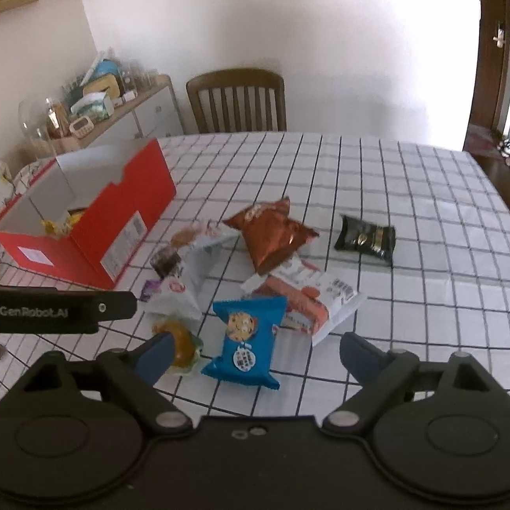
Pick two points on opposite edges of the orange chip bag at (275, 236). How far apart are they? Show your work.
True span ≈ 7.0 cm
Edge pixels: (254, 204), (290, 257)
Span in pixels = √((290 − 254)² + (257 − 204)²) = 64 px
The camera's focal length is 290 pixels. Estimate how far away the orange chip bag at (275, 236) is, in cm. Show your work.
Distance from the camera = focal length × true span / span in pixels = 290 × 7.0 / 64 = 31.7 cm
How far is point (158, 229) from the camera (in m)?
0.400
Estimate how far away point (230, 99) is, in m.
1.050
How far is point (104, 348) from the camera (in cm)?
28.5
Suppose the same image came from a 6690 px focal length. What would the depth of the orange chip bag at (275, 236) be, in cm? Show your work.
Distance from the camera = focal length × true span / span in pixels = 6690 × 7.0 / 64 = 731.7 cm
